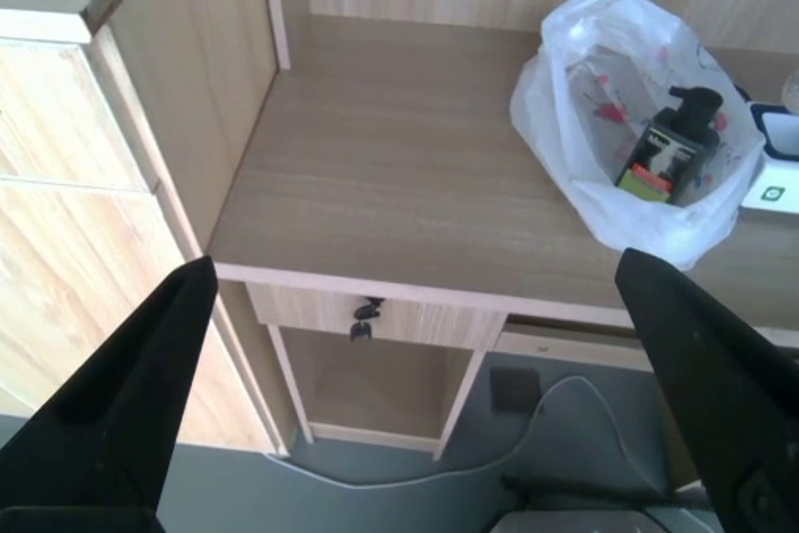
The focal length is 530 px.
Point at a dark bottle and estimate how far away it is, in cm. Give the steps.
Location: (678, 142)
Endpoints: (648, 127), (703, 161)
Apparent size = sqrt((703 - 648)**2 + (161 - 127)**2) = 65 px
Actual size ~ 5.6 cm
Distance from the camera = focal length * actual size / apparent size = 530 * 5.6 / 65 = 45.7 cm
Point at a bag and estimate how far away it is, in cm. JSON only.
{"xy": [623, 52], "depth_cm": 60.6}
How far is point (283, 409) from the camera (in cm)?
91.2
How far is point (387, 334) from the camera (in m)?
0.594
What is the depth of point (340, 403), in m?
1.013
